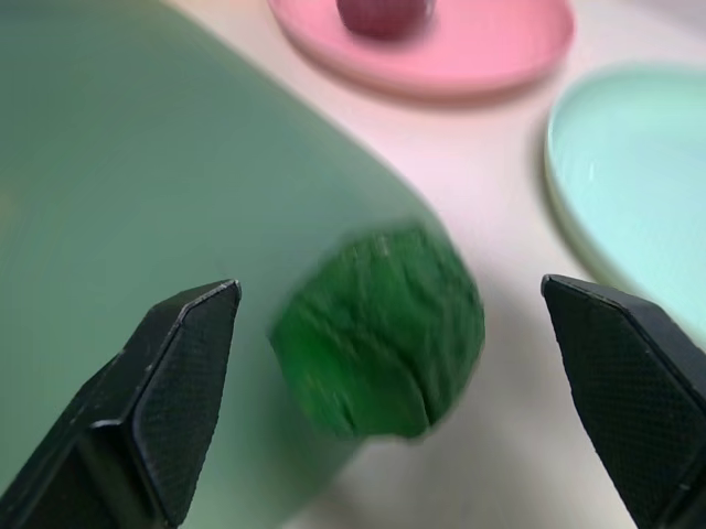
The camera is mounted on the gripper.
Q1. Given the point at <639, 481> and the bumpy green ball at <381, 330>, return the one farther from the camera.
A1. bumpy green ball at <381, 330>

Q2. Which is nearer in depth, the point at <333, 73> or the point at <402, 413>?
A2. point at <402, 413>

Q3. Does the point at <648, 230> sit beyond the 10 cm mark from the camera?
A3. yes

Q4. Which one is farther, camera-wise: the point at <571, 355> or the point at <473, 486>?
A4. point at <473, 486>

